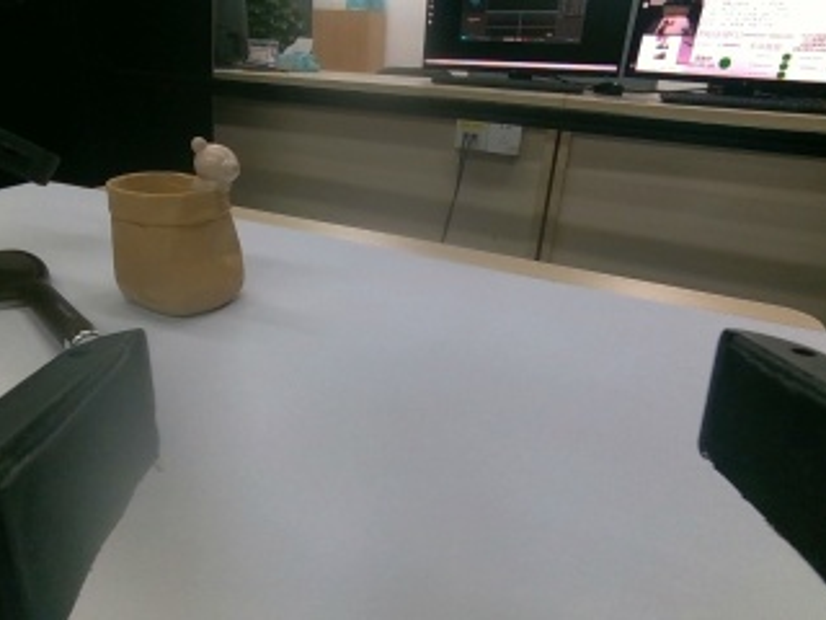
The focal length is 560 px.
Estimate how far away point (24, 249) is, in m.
0.46
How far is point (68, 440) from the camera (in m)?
0.06
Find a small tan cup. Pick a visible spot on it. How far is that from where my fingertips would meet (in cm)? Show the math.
Where the fingertips would meet: at (420, 342), depth ≈ 11.2 cm
Small tan cup: at (174, 228), depth ≈ 33.5 cm
Ahead = object depth − fingertip depth = 33.5 − 11.2 = 22.3 cm
Right of the fingertips ≈ -13.0 cm
Down from the fingertips ≈ -5.5 cm
Total distance = √(ahead² + right² + down²) = √(22.3² + (-13.0)² + (-5.5)²) = 26.4 cm
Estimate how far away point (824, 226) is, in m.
1.26
